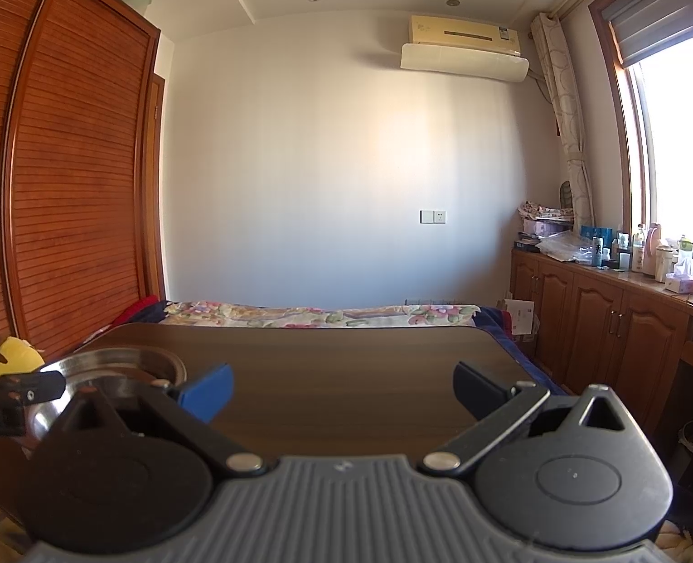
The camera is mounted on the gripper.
Is the surface at (546, 246) nearer than 300 centimeters to the camera or not?
Options: Yes | No
-> Yes
Is the surface at (443, 57) nearer than 370 centimeters to the camera or not?
Options: Yes | No
-> Yes
Is the surface at (414, 148) nearer than 370 centimeters to the camera or not?
Options: Yes | No
-> Yes
Is the surface at (370, 113) nearer than 100 centimeters to the camera or not?
Options: No | Yes
-> No
Is the surface at (178, 37) nearer than 80 centimeters to the camera or not?
Options: No | Yes
-> No
Is the surface at (377, 98) nearer than 100 centimeters to the camera or not?
Options: Yes | No
-> No
Measure how far the surface at (319, 421) and the surface at (443, 57) are from each other.
Options: 215 centimeters | 83 centimeters | 134 centimeters
-> 215 centimeters
